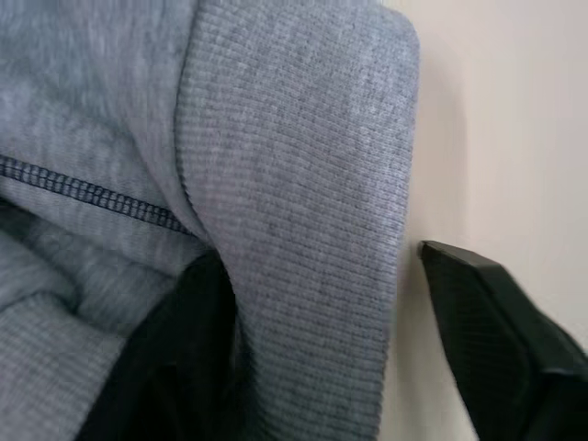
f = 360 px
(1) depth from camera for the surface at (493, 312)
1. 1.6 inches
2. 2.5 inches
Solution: 2
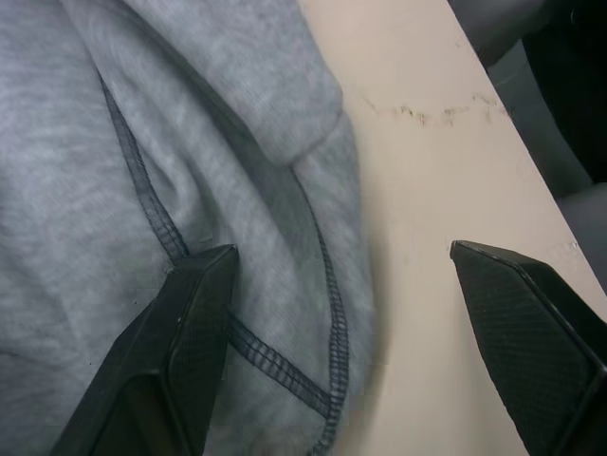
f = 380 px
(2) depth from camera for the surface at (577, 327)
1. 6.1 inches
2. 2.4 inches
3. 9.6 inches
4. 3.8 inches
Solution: 2
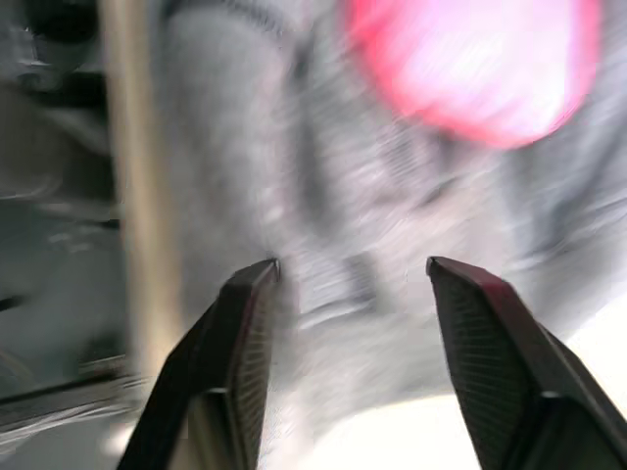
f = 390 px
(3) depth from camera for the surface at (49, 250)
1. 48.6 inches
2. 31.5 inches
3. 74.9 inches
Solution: 2
